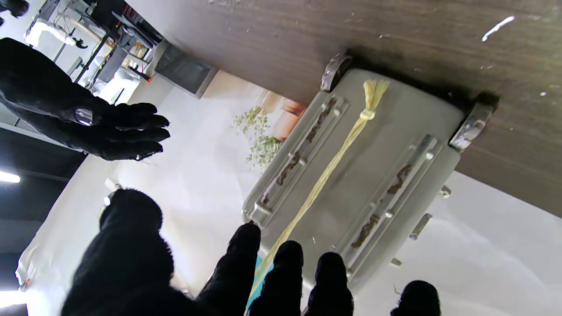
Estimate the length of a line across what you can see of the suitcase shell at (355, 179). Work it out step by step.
True size ≈ 17.7 cm
Edges: (289, 135), (417, 221)
Size in pixels = √((417 − 289)² + (221 − 135)²) = 154 px
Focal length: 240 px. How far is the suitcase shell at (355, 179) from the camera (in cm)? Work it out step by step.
Distance = focal length × true size / size in pixels = 240 × 17.7 / 154 = 27.6 cm
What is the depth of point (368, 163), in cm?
25.9
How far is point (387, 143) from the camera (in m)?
0.257
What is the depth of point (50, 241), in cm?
80.1
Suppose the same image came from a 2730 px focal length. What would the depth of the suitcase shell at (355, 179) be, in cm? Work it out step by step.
Distance = focal length × true size / size in pixels = 2730 × 17.7 / 154 = 313.8 cm
